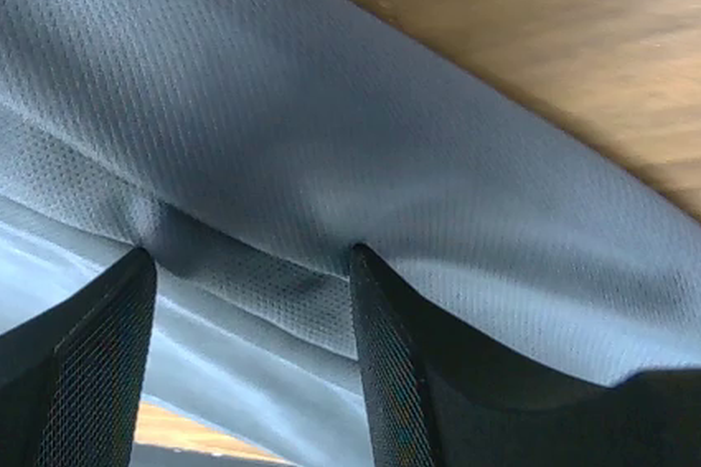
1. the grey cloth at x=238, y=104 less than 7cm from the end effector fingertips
yep
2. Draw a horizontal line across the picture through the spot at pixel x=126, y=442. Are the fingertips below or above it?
above
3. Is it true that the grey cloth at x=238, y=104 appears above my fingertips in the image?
yep
